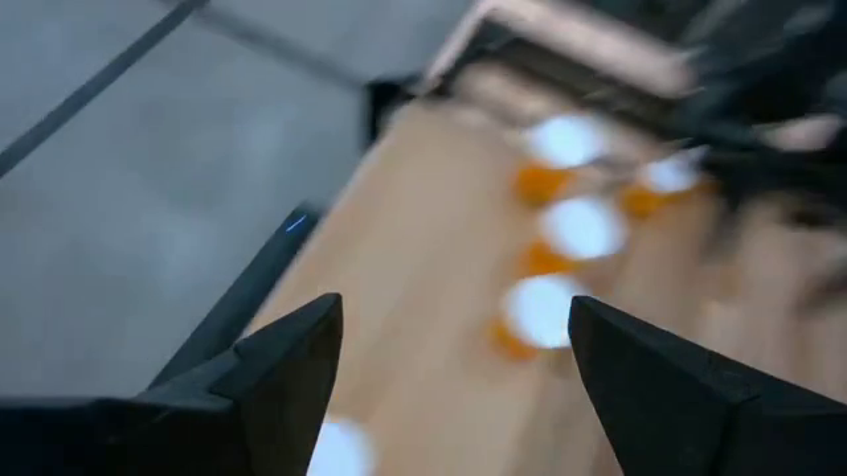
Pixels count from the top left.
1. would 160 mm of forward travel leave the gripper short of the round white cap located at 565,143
Yes
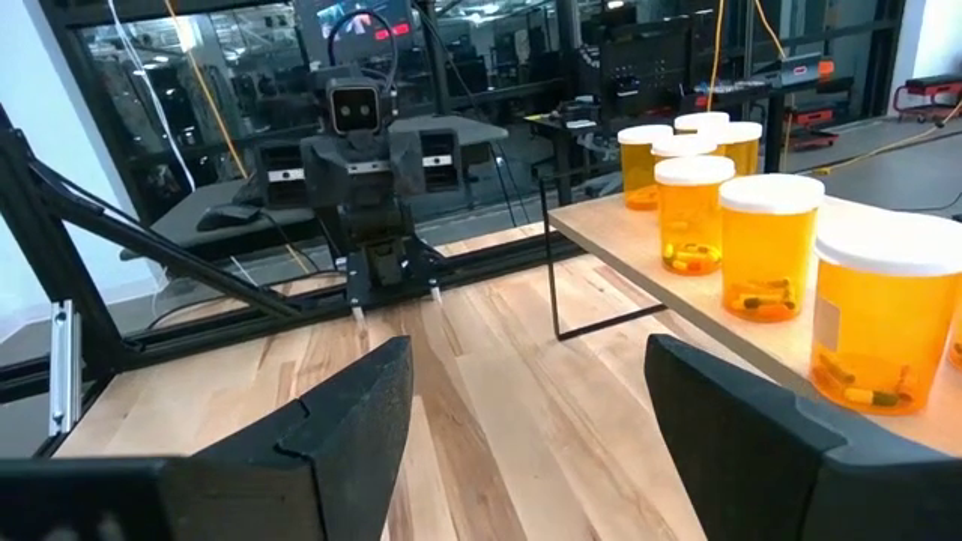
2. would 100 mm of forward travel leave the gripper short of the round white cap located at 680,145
Yes
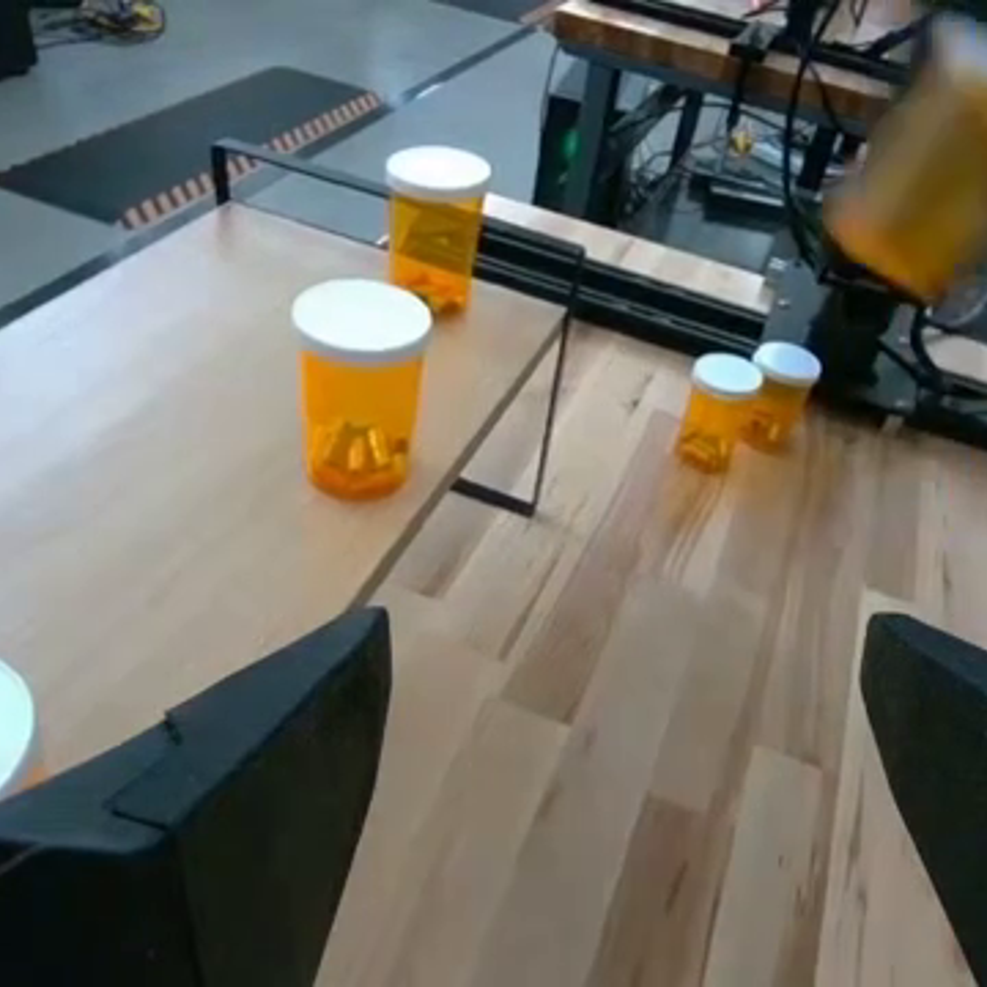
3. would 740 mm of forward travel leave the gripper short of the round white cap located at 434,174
No
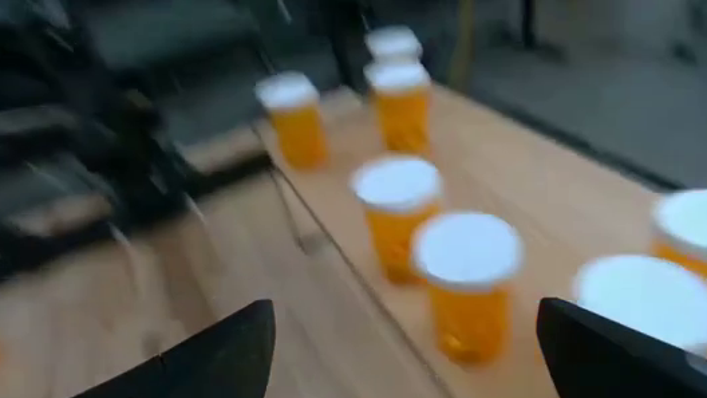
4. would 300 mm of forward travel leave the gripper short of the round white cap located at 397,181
No
